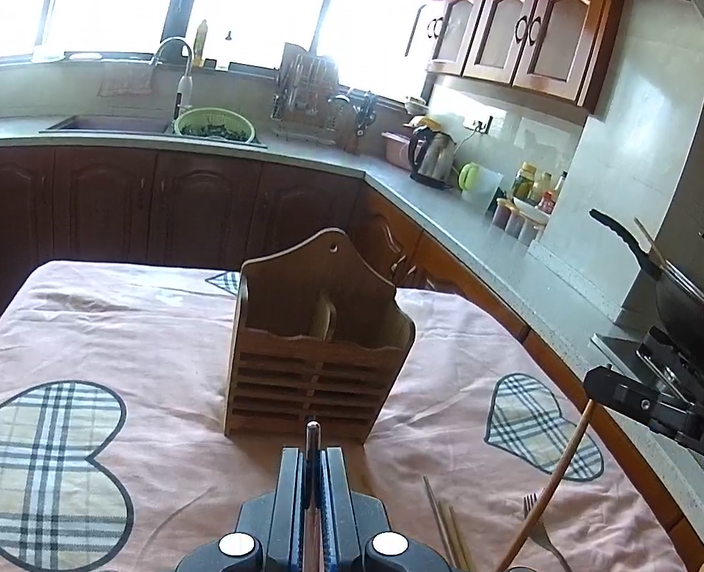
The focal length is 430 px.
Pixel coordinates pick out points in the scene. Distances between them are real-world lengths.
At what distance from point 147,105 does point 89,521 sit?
1818mm

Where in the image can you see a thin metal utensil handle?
[310, 571]

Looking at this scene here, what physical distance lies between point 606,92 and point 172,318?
3.978 ft

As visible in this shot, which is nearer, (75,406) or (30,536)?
(30,536)

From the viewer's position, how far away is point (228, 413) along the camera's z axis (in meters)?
0.39

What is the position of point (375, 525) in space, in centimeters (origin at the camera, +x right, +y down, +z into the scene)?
(0.6, 5.0, 8.3)

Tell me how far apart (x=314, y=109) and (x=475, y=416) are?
167.9cm

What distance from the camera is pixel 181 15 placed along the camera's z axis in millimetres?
1517

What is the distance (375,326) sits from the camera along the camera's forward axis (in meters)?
0.43

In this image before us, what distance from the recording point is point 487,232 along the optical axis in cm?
131.8

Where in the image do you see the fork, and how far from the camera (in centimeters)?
(543, 538), 38.9 centimeters

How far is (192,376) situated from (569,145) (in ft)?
5.00

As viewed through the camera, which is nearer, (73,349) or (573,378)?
(73,349)

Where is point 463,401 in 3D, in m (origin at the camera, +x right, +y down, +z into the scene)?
(0.154, 0.153, 0.570)

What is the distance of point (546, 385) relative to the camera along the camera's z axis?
2.246ft

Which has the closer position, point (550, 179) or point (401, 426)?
point (401, 426)

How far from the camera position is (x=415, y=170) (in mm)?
1767

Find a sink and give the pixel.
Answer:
(116, 123)

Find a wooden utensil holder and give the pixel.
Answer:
(319,342)

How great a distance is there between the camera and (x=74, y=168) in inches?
47.52

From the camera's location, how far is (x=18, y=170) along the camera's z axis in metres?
1.13

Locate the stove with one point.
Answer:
[664,367]
